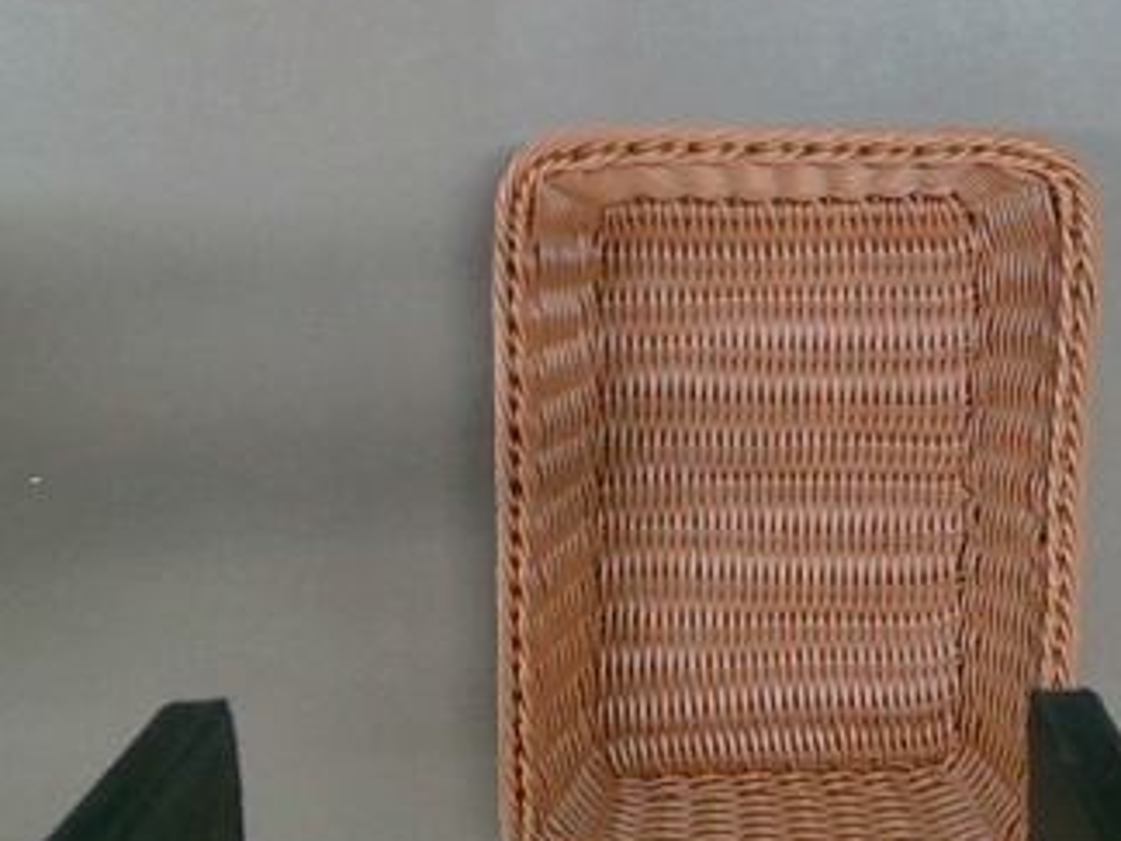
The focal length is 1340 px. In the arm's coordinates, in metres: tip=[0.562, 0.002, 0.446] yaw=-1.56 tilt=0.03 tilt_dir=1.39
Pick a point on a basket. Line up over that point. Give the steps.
Basket: pixel (797, 354)
Where the gripper would land: (722, 256)
Gap right in the picture ~ 0.034 m
Gap up in the picture ~ -0.045 m
Picture right, in the arm's axes = (cos(yaw), sin(yaw)) = (cos(-1.56), sin(-1.56)) = (0.011, -1.000)
Picture up, in the arm's axes = (-sin(yaw), cos(yaw)) = (1.000, 0.011)
Move = gap right * picture right + gap up * picture up = 0.034 * (0.011, -1.000) + (-0.045) * (1.000, 0.011) = (-0.045, -0.034) m
Target = tip + move = (0.562, 0.002) + (-0.045, -0.034) = (0.517, -0.032) m
Distance to move = sqrt((-0.045)**2 + (-0.034)**2) = 0.056 m
Lined up before moving (within 0.02 m)? 0.056 >= 0.02, so no
